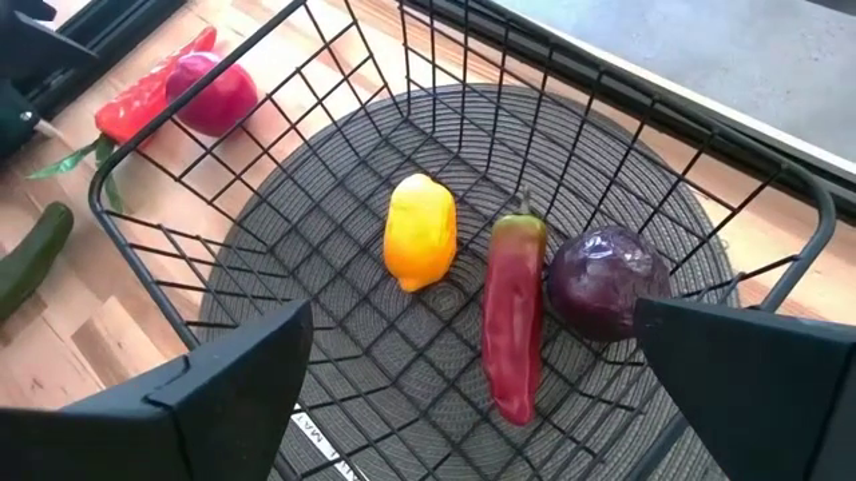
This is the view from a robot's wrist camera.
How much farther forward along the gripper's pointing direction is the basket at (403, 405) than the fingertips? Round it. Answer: That'd be 13cm.
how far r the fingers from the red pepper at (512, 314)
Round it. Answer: Approximately 15cm.
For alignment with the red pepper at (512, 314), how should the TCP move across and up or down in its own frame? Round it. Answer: In the gripper frame, pointing the fingers straight at the red pepper at (512, 314) calls for a shift of 3cm right and 7cm down.
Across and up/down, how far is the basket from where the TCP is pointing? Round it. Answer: Needs 3cm left and 14cm down to point at the basket.
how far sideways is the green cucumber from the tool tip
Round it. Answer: Looks like 34cm left.
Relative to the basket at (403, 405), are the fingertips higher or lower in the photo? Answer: The fingertips are higher in the photo.
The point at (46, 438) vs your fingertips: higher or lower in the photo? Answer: The point at (46, 438) is lower in the photo.
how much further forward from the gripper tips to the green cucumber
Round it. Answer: 22cm along the approach axis.
